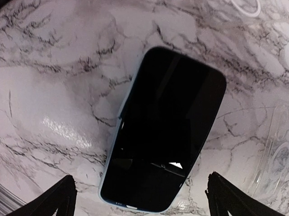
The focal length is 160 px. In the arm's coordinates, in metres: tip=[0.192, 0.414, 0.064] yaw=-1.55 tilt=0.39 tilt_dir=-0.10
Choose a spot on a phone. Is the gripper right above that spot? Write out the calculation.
Phone: pixel (165, 130)
Going straight down, the gripper lands at: (140, 166)
Offset right in the picture ≈ 0.020 m
Offset up in the picture ≈ 0.032 m
Picture right, in the arm's axes = (cos(yaw), sin(yaw)) = (cos(-1.55), sin(-1.55)) = (0.021, -1.000)
Picture up, in the arm's axes = (-sin(yaw), cos(yaw)) = (1.000, 0.021)
Move = offset right × picture right + offset up × picture up = 0.020 × (0.021, -1.000) + 0.032 × (1.000, 0.021) = (0.032, -0.019) m
New position = tip + move = (0.192, 0.414) + (0.032, -0.019) = (0.224, 0.395) m
Length of the move = √(0.032² + (-0.019)²) = 0.037 m
Lined up (within 0.02 m)? 0.037 ≥ 0.02, so no
